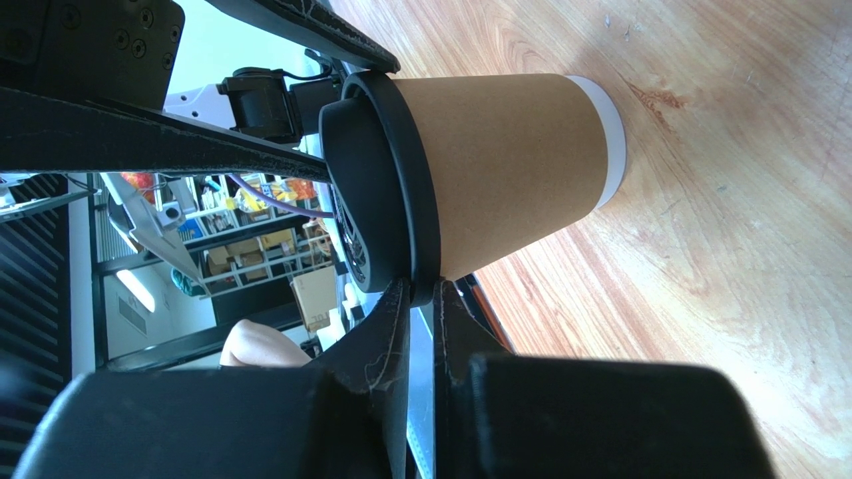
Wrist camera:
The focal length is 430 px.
Input: If a spotlight sweeping sideways lit the cup at column 510, row 170 first and then the lid at column 375, row 179, which way was it moving, right or left?
Output: left
Input: For an arm entering from the left edge of the camera's view, which of the cup at column 510, row 170 or the lid at column 375, row 179 is first in line?
Output: the lid
